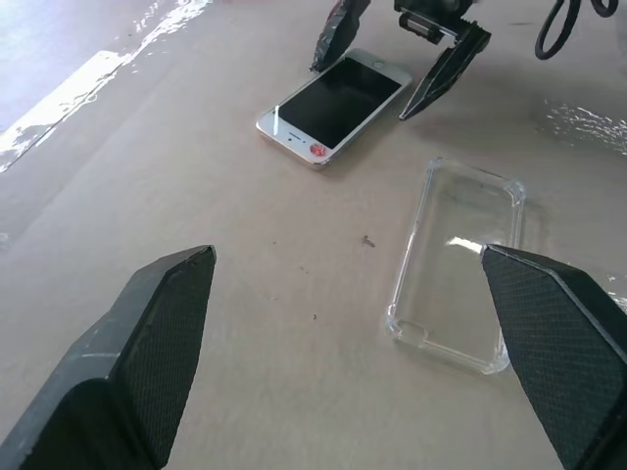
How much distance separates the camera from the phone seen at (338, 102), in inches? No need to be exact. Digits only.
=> 10
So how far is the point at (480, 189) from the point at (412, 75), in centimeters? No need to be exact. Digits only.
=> 11
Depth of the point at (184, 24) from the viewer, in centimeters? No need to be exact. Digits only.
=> 31
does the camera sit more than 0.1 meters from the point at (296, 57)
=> yep
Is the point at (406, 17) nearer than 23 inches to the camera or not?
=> yep
